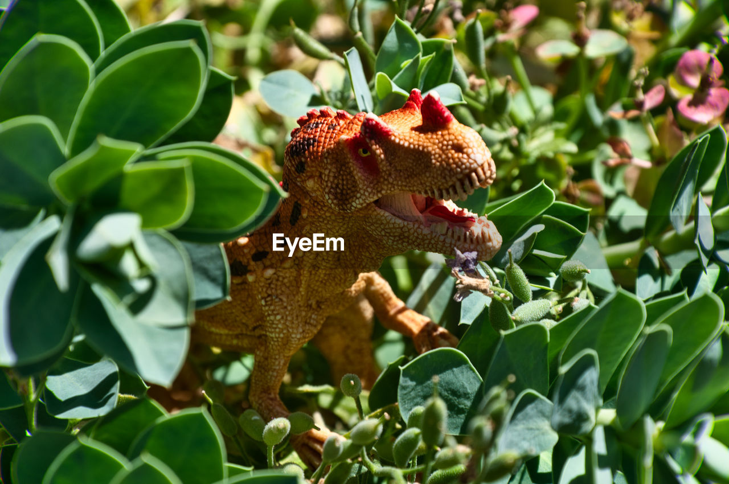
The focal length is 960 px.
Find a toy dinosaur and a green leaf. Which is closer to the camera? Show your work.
Toy dinosaur: at (372, 226), depth ≈ 21.8 cm
Green leaf: at (142, 98), depth ≈ 17.5 cm
Depths: 17.5 < 21.8
Closer to the camera: green leaf
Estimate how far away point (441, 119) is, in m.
0.204
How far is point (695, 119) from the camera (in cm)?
26.0
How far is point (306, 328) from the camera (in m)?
0.239
